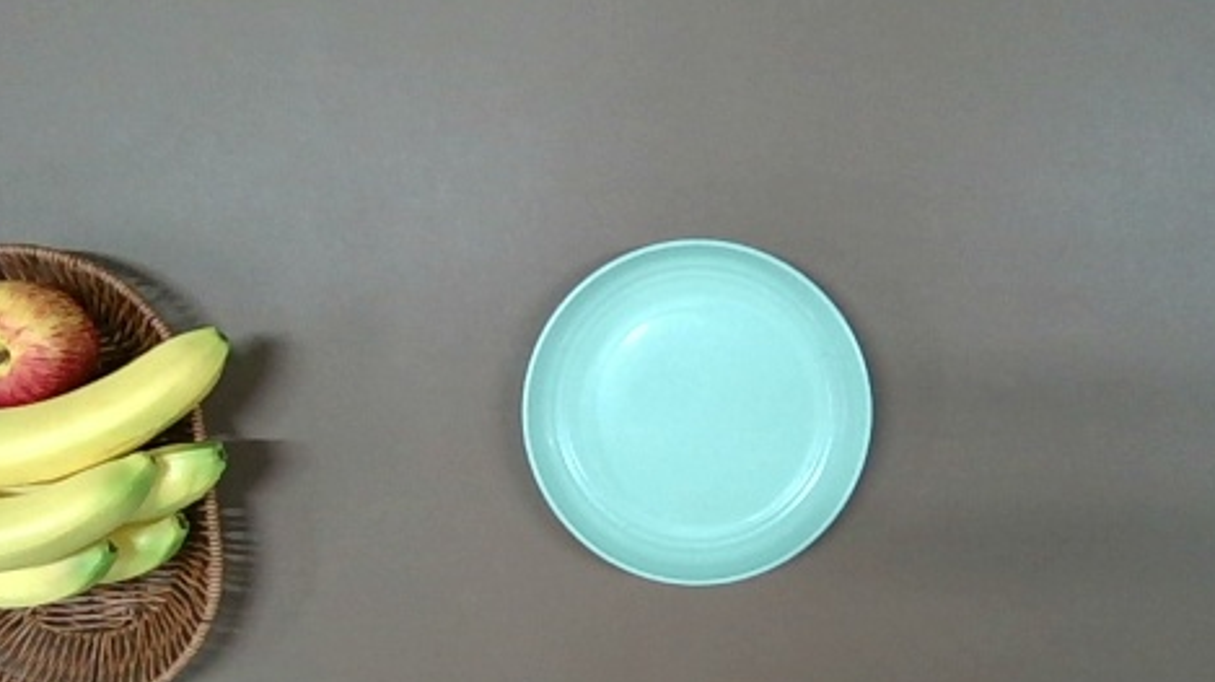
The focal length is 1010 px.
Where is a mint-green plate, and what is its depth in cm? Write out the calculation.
Position in the image: (695, 400)
Endpoints: (524, 412), (871, 412)
Apparent span = 871 − 524 = 347 px
Actual span ≈ 19.8 cm
Depth = focal length × actual span ÷ apparent span = 1010 × 19.8 ÷ 347 = 57.6 cm
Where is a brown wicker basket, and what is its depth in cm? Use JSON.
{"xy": [110, 646], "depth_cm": 62.4}
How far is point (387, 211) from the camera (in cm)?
58.5
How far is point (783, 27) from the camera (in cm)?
56.0
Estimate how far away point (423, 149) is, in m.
0.58
